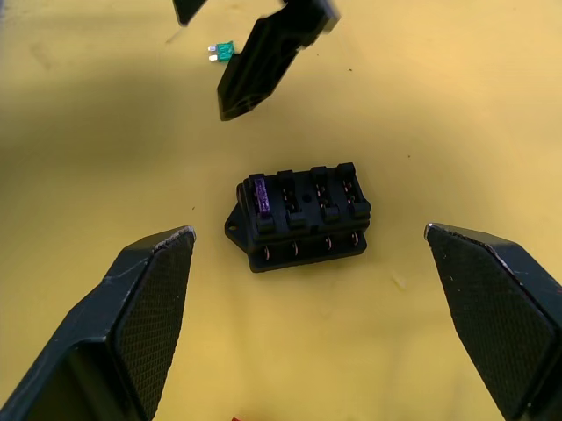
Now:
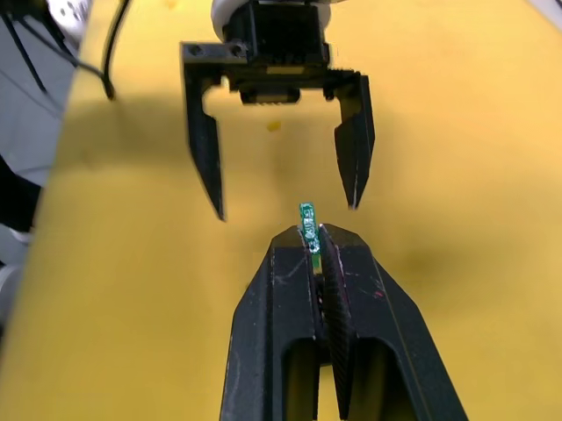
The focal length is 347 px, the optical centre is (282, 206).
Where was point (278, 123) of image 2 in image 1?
hidden
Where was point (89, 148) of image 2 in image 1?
[43, 48]
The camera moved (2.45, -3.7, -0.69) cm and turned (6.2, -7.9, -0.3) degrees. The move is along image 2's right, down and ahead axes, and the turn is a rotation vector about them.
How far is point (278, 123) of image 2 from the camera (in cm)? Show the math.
Same point in image 1: hidden, so can't triangulate
Depth by eye ≈ 27.1 cm
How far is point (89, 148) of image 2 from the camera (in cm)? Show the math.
Same point in image 1: (43, 48)
Lens distortion: small
Without the rotation = (43, 48) rotated by (-6.2, 7.9, 0.3) degrees = (116, 100)
Shift in y = 100 − 148 = -48 px
Pixels from centre = 100 − 206 = -106 px
Depth = (focal length × move down − pixels from centre × move ahead) ÷ shift = (347 × (-3.7) − (-106) × (-0.69)) ÷ (-48) = (-1283.9 − 73.14) ÷ (-48) = -1357.04 ÷ (-48) = 28.3 cm
